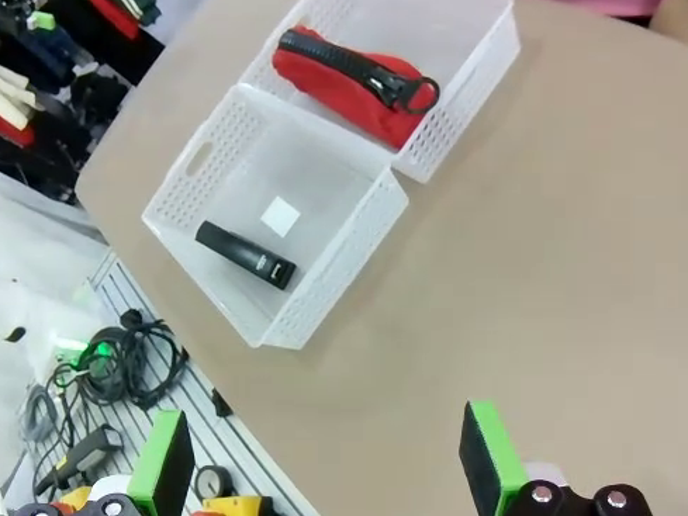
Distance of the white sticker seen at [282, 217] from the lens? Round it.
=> Around 60 centimeters.
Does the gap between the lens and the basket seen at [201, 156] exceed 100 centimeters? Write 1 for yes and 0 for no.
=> 0
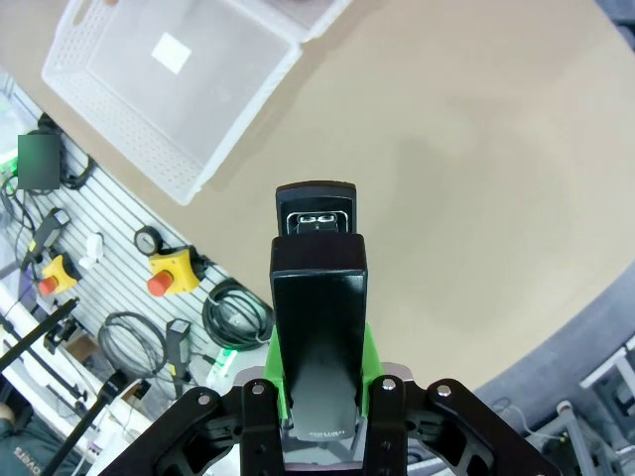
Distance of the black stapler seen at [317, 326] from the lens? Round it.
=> Around 10 centimeters.
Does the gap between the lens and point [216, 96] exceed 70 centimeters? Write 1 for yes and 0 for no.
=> 0
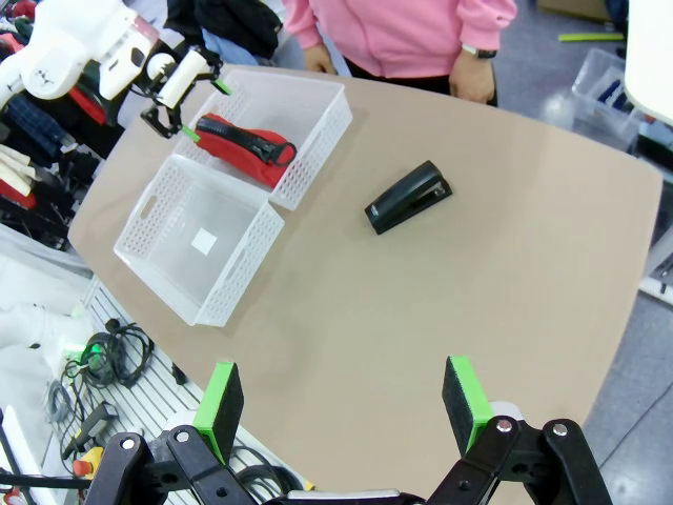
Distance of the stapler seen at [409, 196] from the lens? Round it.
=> Around 48 centimeters.
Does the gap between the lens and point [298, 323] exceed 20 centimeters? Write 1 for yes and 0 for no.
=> 1
